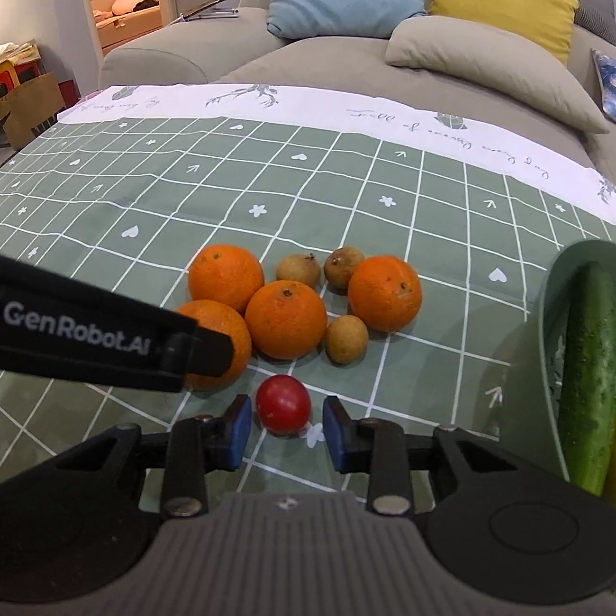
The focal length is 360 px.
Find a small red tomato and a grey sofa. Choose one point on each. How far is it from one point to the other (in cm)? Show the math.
Small red tomato: pixel (284, 404), depth ≈ 15.9 cm
Grey sofa: pixel (341, 52), depth ≈ 57.5 cm
Difference across the image ≈ 60.0 cm
Depth difference = 57.5 − 15.9 = 41.6 cm
Total distance = √(difference across the image² + depth difference²) = √(60.0² + 41.6²) = 73.0 cm
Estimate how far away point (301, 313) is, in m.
0.18
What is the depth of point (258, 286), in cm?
20.3
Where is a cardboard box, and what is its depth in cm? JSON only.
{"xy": [28, 109], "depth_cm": 116.8}
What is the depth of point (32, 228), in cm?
28.7
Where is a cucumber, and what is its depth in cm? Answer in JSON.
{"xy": [590, 370], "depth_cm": 12.7}
